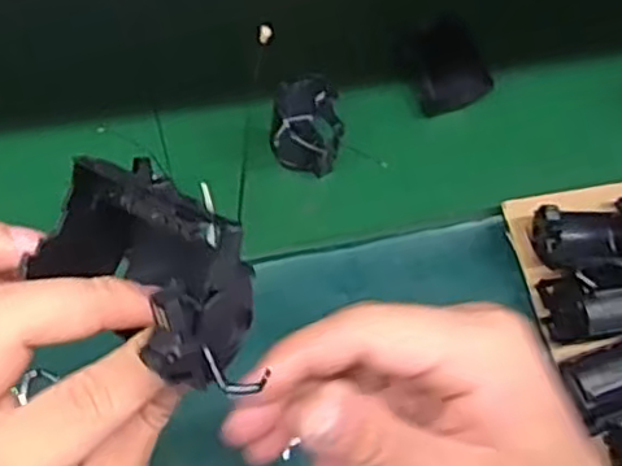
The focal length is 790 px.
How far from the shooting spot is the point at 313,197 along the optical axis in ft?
1.928

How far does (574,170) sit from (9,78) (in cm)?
53.3

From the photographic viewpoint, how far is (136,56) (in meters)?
0.771

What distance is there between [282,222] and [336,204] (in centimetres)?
4.9

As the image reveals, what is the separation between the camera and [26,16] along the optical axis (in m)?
0.740

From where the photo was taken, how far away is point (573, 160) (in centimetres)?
70.8

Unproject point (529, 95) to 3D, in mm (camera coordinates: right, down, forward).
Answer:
(191, -121, 719)

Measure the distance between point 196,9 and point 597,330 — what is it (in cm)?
46.5

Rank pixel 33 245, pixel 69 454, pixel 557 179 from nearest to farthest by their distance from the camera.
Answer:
pixel 69 454 → pixel 33 245 → pixel 557 179

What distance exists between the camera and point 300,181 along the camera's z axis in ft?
1.924

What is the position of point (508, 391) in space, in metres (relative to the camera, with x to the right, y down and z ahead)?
(0.060, 0.049, 0.247)

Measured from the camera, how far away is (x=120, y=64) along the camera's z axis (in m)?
0.772

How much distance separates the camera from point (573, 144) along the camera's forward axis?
0.710m

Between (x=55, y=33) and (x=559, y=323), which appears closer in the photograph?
(x=559, y=323)

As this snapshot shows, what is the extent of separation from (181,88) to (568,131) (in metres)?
0.365

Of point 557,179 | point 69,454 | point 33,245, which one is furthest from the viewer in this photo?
point 557,179

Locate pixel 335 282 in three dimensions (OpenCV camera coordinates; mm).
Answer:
(16, 34, 546)

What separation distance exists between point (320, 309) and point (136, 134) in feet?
0.612

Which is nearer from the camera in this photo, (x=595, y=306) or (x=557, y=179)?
(x=595, y=306)

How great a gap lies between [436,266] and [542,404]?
307mm

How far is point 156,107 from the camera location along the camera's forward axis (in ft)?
2.594

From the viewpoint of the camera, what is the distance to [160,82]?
781 mm

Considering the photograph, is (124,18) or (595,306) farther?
(124,18)
